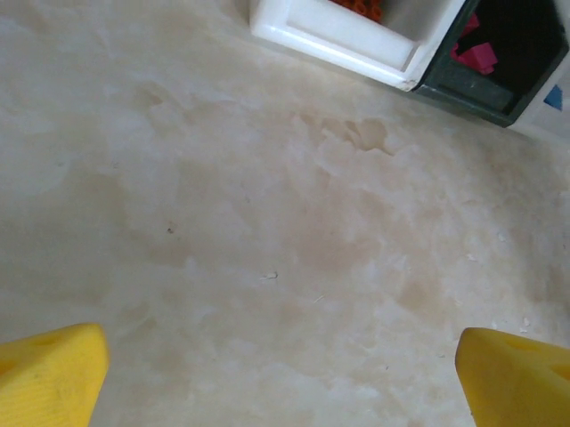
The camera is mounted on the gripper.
Q: distance from the spot at x=272, y=219 to the spot at x=451, y=378? (in cm)
A: 16.6
Q: I want to know how far the spot at x=540, y=409 is from the camera. (in cm)
A: 6.6
Q: Quick check: how far is the spot at x=181, y=55 from the spot at x=81, y=241? (in cm)
A: 11.1
Q: Is the spot at x=181, y=55 more than 42 centimeters from where the picture was taken? Write 1 for yes and 0 for no.
A: 0
Q: Does the gap between the lens and the spot at x=268, y=309 exceed 8 centimeters? Write 1 for yes and 0 for no.
A: 1
